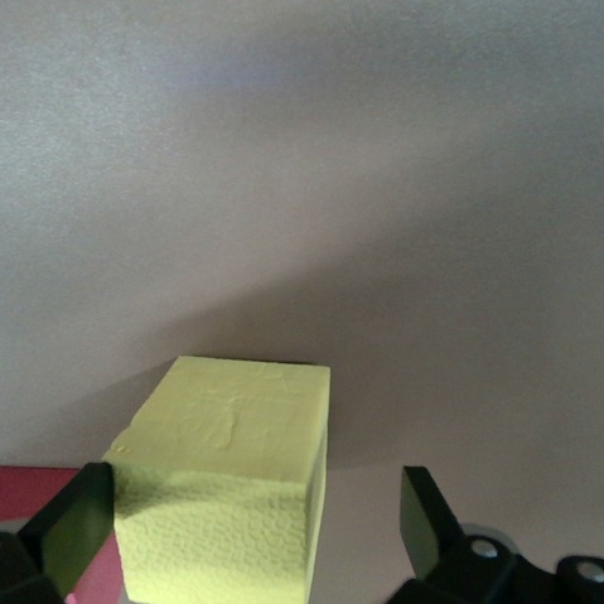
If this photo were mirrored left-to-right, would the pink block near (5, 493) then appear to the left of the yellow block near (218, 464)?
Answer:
no
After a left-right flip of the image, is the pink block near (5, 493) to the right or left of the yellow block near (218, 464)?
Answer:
right
